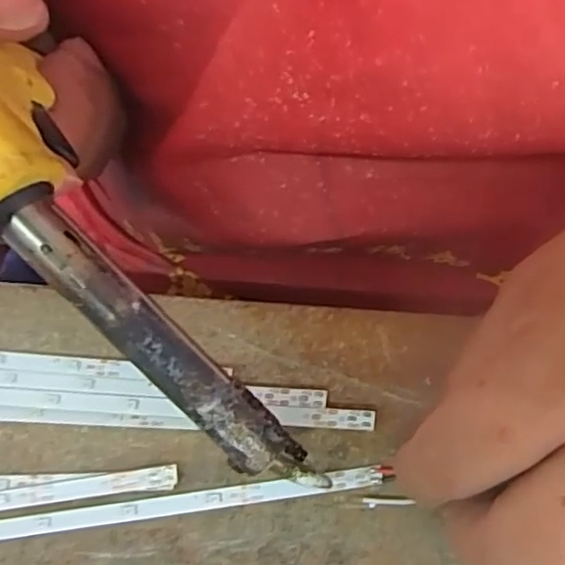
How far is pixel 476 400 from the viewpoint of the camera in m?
0.125

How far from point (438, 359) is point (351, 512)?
57 mm

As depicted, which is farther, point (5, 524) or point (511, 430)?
point (5, 524)

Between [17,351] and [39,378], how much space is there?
0.016 m

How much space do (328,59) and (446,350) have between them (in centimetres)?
9.7

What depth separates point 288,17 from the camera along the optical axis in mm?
177

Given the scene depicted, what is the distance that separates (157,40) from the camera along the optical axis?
0.246m

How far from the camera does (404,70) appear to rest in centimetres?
18.5

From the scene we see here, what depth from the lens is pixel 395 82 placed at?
0.188 meters

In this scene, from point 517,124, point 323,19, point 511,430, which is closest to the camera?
point 511,430

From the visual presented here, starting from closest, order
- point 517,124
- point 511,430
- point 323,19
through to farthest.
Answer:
point 511,430, point 323,19, point 517,124

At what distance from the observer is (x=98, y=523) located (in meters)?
0.196

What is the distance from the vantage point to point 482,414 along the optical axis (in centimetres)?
12.3

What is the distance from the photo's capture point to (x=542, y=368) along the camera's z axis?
0.369 ft

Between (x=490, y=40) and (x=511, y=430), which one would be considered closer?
(x=511, y=430)

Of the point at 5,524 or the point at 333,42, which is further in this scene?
the point at 5,524

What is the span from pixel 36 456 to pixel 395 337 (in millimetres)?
120

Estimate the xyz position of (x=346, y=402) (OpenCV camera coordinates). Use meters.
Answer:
(0.023, 0.040, 0.198)

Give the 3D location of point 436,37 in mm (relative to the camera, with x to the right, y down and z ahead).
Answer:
(48, -72, 179)

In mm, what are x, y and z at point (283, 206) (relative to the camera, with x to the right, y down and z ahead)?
(4, -28, 236)

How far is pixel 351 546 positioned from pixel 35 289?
0.461 ft

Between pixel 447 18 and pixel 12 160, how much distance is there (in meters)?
0.119

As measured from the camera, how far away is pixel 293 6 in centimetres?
17.4
